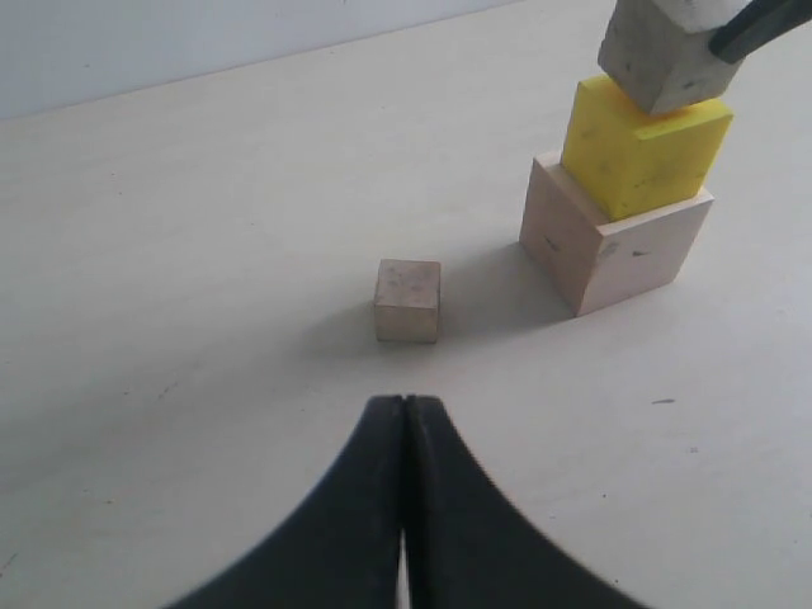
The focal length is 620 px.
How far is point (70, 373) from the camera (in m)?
0.41
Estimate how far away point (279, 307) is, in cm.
43.5
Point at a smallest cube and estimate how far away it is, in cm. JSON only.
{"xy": [407, 300], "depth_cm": 38.7}
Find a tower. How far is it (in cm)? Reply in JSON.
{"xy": [615, 248], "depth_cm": 37.7}
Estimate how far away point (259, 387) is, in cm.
39.4
